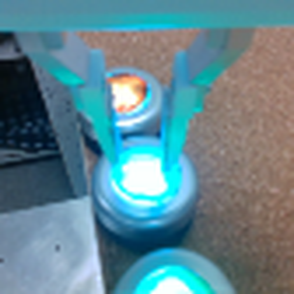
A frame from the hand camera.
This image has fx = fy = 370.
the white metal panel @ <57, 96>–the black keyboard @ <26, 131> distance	79.9 centimeters
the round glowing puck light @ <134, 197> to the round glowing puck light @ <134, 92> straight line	9.0 centimeters
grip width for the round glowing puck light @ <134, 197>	6.3 centimeters
